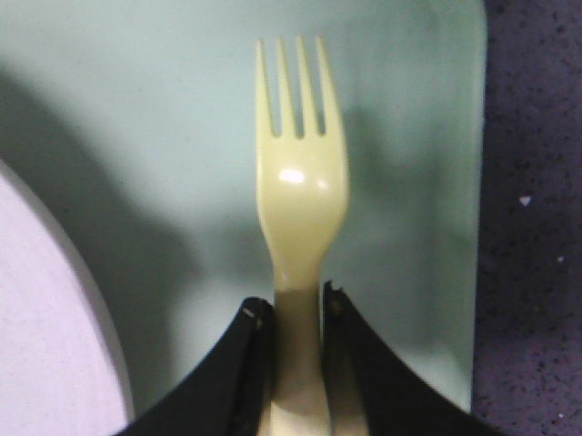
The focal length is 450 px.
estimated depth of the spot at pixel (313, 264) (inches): 4.2
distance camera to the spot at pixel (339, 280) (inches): 5.7
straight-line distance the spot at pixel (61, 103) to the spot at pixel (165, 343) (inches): 3.3
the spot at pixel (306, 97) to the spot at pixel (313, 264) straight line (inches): 1.6
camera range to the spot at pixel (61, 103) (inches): 5.6
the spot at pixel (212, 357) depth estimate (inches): 3.3
